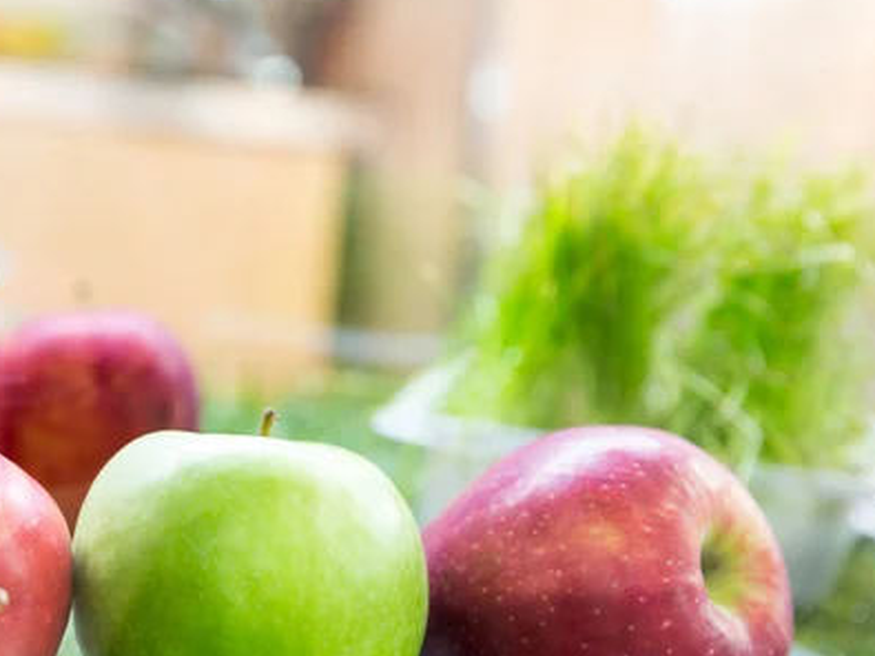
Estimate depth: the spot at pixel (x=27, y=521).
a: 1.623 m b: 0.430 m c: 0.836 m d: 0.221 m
b
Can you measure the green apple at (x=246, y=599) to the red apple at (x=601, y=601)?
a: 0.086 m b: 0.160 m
a
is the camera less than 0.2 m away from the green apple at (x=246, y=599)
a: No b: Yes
a
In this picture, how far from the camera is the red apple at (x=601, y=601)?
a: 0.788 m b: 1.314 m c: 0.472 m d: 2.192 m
c
